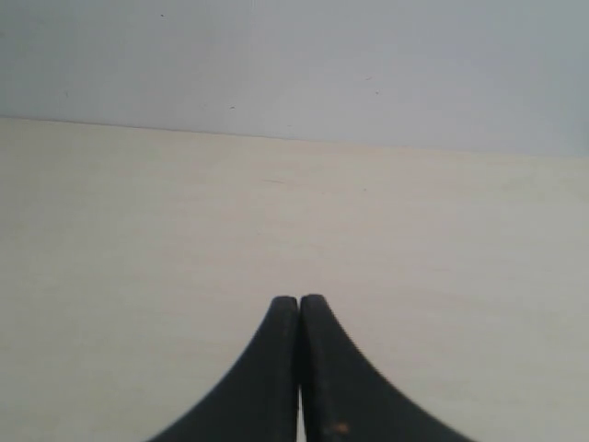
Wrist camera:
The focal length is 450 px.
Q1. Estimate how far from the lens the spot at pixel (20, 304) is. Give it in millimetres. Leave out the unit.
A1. 368

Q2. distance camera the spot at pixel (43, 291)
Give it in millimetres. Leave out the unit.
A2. 381

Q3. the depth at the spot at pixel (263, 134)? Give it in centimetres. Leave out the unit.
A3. 68.1

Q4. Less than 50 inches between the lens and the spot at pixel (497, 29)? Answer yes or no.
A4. yes

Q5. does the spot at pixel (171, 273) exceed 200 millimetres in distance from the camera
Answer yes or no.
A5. yes

